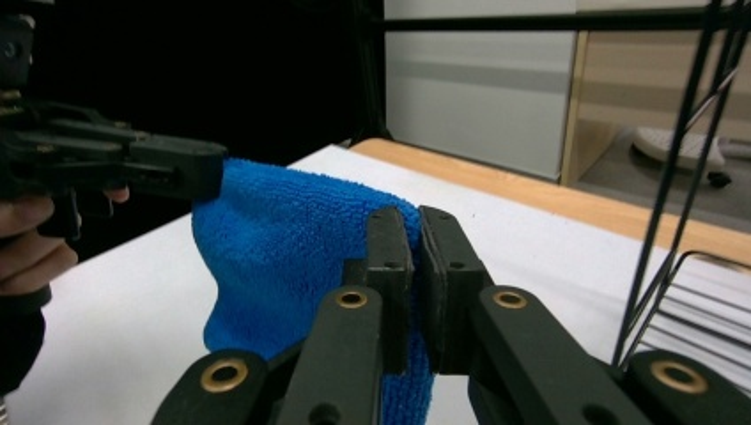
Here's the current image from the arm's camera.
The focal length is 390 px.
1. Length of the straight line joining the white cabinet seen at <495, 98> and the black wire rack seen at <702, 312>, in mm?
About 1348 mm apart.
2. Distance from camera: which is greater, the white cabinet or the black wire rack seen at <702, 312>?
I think the white cabinet.
